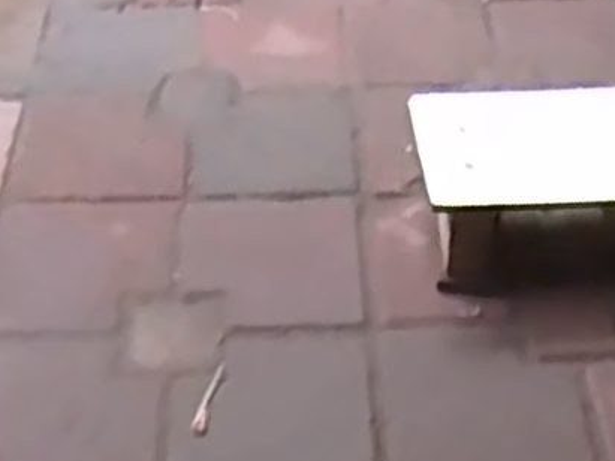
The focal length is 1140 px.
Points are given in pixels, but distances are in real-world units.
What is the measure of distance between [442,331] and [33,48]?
0.730 metres

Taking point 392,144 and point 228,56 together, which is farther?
point 228,56

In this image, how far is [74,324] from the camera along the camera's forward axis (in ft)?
3.867

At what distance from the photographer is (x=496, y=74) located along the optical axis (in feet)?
5.086

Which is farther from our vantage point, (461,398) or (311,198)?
(311,198)

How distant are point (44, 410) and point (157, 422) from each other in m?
0.111

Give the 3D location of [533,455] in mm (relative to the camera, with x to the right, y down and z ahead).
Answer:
(211, 211, 1056)

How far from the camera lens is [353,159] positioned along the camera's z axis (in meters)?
1.369

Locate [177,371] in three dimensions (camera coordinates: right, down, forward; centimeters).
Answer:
(-12.8, 13.9, 113.3)

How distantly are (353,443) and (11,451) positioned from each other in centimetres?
31.3

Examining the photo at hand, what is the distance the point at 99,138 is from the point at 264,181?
0.701ft

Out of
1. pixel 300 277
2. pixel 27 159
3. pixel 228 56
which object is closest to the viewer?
pixel 300 277

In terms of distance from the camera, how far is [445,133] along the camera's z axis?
121.0 centimetres

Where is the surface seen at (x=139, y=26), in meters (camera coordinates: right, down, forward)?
(-0.233, -0.284, 1.596)

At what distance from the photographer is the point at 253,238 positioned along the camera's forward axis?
127.5 cm

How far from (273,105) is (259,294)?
0.338 m

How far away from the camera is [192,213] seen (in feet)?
4.301

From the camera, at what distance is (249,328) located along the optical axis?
3.839ft

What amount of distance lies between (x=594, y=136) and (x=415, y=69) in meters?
0.392

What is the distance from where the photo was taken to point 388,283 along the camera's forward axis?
1.201 m

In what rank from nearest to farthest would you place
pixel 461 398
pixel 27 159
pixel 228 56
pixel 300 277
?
pixel 461 398
pixel 300 277
pixel 27 159
pixel 228 56

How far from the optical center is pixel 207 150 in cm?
138.8

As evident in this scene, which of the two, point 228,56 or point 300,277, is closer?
point 300,277
